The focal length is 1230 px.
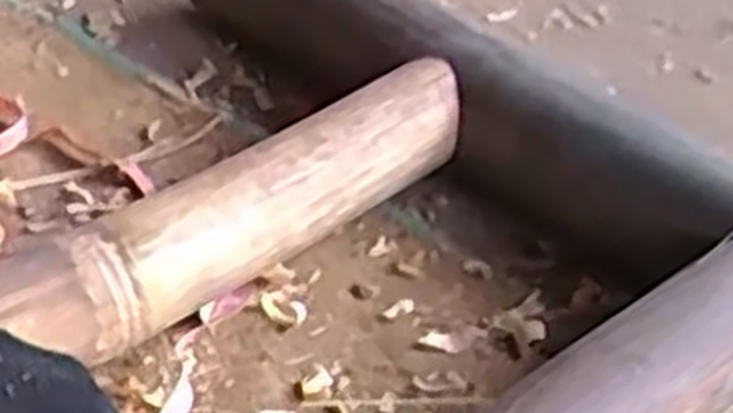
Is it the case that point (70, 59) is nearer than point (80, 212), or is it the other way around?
point (80, 212)

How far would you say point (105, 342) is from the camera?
1.750ft

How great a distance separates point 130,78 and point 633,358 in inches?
15.68

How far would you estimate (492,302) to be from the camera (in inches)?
23.72

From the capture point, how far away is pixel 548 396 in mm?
461

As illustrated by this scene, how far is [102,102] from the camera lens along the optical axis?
0.730m

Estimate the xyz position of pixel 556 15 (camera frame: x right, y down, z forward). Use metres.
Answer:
(0.130, -0.131, 0.838)

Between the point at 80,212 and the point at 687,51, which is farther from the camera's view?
the point at 687,51

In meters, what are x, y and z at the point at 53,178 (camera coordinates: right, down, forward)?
(-0.169, -0.015, 0.670)

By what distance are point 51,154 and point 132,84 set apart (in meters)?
0.079

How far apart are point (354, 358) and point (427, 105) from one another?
144 mm

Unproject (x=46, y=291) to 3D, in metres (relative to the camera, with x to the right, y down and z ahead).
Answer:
(-0.134, 0.036, 0.520)

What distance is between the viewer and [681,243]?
1.873 feet

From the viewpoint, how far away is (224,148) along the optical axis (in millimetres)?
699

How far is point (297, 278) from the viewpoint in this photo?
606 millimetres

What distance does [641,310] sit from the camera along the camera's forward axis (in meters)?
0.503

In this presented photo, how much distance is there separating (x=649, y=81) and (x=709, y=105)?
4.8cm

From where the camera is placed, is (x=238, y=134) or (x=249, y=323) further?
(x=238, y=134)

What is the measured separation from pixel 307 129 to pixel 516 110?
10.6 centimetres

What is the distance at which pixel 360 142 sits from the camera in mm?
611

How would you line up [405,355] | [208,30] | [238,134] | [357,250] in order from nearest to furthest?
[405,355] → [357,250] → [238,134] → [208,30]

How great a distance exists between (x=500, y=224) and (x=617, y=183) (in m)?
0.075

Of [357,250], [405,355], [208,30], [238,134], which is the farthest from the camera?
[208,30]
